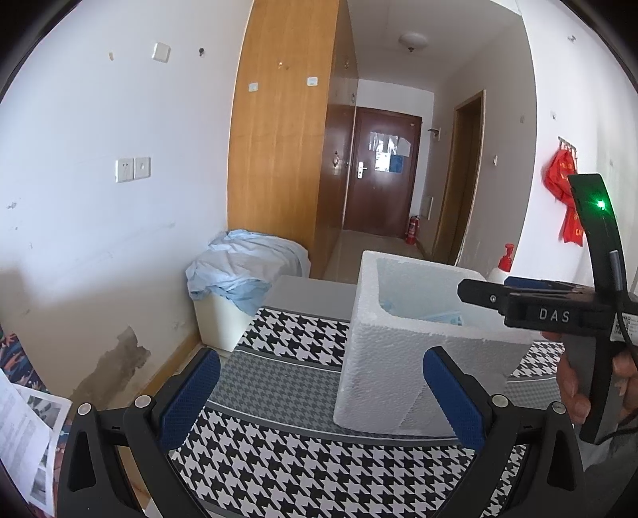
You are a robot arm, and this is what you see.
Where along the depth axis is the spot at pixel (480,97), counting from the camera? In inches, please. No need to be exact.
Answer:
I'd say 55 inches.
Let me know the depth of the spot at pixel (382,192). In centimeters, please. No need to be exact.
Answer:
359 centimeters or so.
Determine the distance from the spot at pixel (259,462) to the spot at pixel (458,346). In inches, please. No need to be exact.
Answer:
About 9 inches apart.
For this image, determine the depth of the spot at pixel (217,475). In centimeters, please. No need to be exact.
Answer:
About 17 centimeters.
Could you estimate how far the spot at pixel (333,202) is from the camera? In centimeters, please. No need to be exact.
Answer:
Estimated at 213 centimeters.
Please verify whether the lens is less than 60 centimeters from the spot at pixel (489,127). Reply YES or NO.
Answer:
NO
